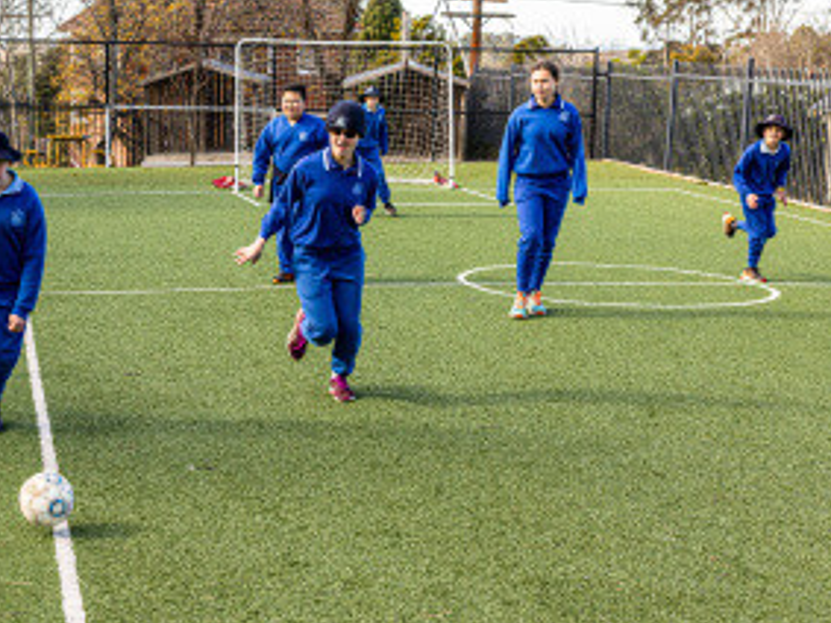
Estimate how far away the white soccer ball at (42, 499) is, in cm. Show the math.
Edge pixels: (17, 499), (74, 499)
Actual span ≈ 24.8 cm
Span in pixels = 74 - 17 = 57 px
Focal length ≈ 1190 px
Distance = focal length · actual span / span in pixels = 1190 · 24.8 / 57 = 517.8 cm
